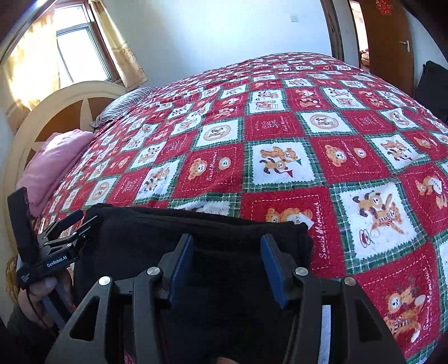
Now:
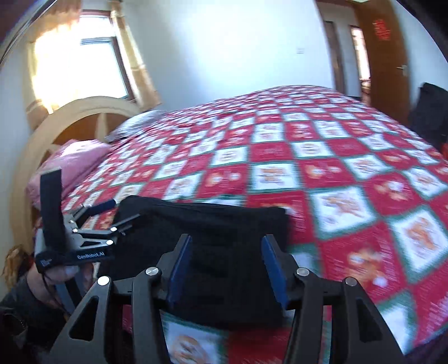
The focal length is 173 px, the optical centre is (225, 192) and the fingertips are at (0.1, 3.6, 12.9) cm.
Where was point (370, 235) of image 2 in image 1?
[414, 266]
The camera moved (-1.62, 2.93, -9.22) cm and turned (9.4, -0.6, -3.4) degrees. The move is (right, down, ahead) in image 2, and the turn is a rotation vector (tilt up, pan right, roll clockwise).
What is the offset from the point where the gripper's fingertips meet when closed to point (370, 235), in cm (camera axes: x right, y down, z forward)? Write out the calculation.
Same point in image 1: (414, 266)
Lens distortion: too large to triangulate
Depth ≈ 14.3 cm
Right of the camera ≈ 16.9 cm
Down from the camera ≈ 5.0 cm
From the fingertips = (right, down, depth) - fingertips = (16.9, 5.0, 14.3) - (0.1, 3.6, 12.9) = (16.8, 1.4, 1.4) cm
Is that point where the fingertips would close? no
